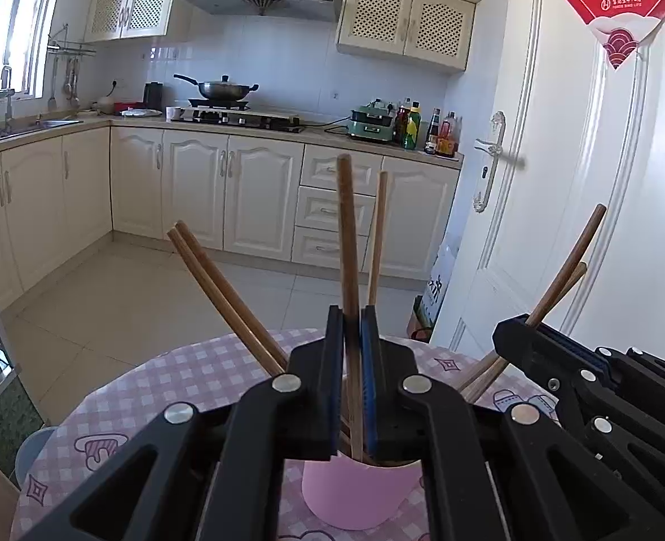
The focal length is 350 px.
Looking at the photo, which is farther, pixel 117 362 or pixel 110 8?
pixel 110 8

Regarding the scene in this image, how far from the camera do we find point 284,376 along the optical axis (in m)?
0.085

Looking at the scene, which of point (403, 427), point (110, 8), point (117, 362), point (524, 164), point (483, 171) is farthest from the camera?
point (110, 8)

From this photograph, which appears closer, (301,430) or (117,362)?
(301,430)

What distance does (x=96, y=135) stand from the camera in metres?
1.507

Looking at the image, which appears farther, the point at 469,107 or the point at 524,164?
the point at 469,107

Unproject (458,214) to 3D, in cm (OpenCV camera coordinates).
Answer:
(62.5, -26.8, 163.3)

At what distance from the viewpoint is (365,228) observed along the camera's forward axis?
1.829 m

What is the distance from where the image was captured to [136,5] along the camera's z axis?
148.0 centimetres

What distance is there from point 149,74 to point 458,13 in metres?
2.087

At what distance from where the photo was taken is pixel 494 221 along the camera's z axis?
0.732m

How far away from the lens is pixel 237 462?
0.190 feet

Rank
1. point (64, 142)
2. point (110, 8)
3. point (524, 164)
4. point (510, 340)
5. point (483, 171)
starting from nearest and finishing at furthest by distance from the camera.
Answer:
point (510, 340) → point (524, 164) → point (483, 171) → point (64, 142) → point (110, 8)

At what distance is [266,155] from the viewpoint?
1681 mm

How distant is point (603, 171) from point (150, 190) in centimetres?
205.3

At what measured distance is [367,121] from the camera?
1706mm

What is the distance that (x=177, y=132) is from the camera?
163.6cm

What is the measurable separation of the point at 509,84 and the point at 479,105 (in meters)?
0.952

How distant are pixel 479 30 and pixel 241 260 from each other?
6.126 feet

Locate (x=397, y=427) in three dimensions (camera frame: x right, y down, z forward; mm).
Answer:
(14, 36, 73)

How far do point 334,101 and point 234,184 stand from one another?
847mm

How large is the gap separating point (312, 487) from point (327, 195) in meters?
1.646

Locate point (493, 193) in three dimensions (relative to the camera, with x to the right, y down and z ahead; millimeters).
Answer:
(372, -170, 729)
